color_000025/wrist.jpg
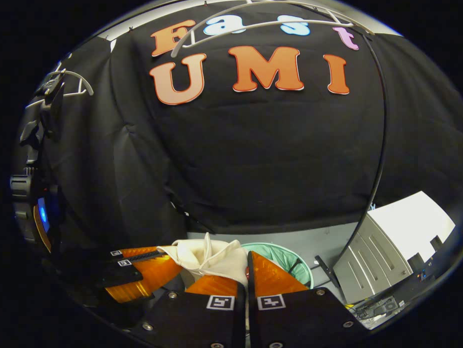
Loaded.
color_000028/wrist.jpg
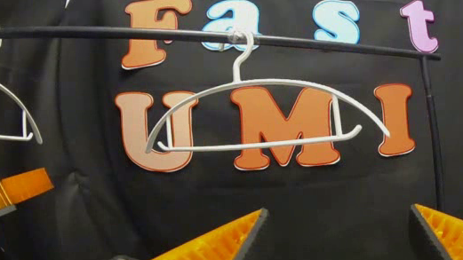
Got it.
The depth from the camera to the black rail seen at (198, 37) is 42 cm.
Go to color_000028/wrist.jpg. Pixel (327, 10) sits 100 cm from the camera.
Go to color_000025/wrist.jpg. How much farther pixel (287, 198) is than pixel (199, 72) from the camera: 35 cm.
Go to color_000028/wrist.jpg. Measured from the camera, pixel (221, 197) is 103 cm away.
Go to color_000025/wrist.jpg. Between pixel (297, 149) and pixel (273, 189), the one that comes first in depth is pixel (297, 149).
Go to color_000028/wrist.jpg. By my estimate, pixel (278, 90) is 101 cm from the camera.
